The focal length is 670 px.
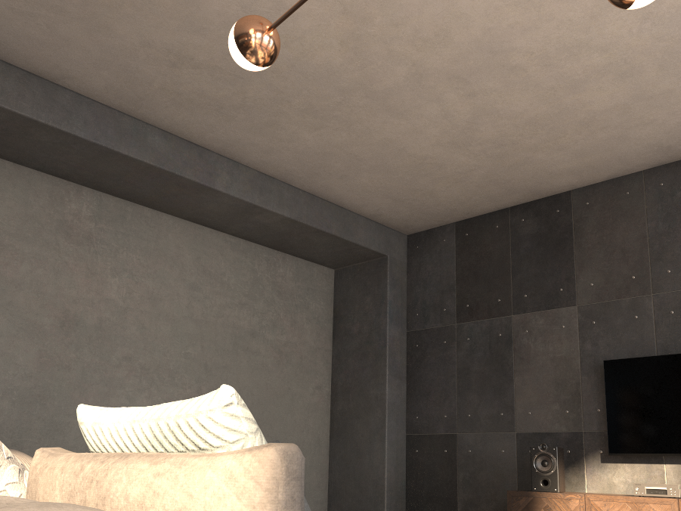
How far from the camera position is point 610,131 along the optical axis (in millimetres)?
4872

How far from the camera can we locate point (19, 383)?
453 cm

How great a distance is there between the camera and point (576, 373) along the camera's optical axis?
535cm

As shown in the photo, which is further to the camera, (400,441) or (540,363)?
(400,441)

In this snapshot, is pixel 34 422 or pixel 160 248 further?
pixel 160 248

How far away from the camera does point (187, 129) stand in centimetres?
497

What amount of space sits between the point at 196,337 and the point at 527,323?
285 cm

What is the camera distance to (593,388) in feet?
17.1

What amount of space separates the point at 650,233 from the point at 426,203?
1878mm

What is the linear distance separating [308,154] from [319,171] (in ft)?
1.03

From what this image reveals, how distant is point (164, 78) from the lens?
435 cm

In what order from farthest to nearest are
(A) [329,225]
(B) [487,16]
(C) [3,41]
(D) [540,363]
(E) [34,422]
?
(A) [329,225], (D) [540,363], (E) [34,422], (C) [3,41], (B) [487,16]

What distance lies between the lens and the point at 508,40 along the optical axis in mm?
3933

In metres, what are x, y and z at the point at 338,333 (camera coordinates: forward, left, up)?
(6.88, 0.02, -0.81)

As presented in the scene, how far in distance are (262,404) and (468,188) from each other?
2.66m

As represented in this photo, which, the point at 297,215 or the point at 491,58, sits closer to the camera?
the point at 491,58

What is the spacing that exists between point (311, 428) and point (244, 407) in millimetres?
5625

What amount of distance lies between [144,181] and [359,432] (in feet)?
10.1

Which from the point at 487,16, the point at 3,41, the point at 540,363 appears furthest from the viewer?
the point at 540,363

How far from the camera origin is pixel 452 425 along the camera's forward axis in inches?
236

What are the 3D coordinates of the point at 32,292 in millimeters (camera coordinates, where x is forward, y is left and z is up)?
(4740, 2214, -262)

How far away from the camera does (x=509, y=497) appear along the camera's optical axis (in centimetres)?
490

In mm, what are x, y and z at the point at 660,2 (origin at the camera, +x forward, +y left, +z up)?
(3623, -1642, 1286)
